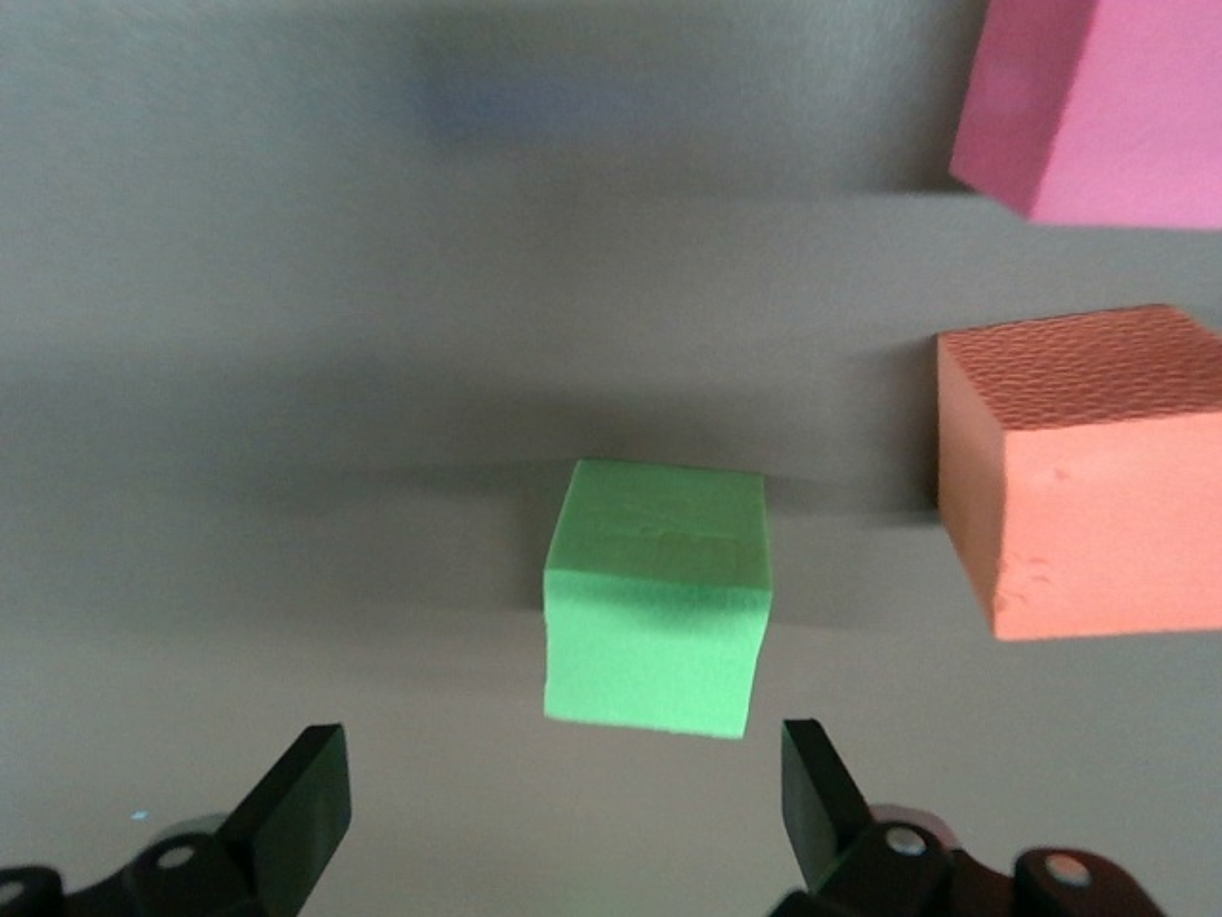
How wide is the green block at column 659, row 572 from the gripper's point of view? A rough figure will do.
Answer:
around 6 centimeters
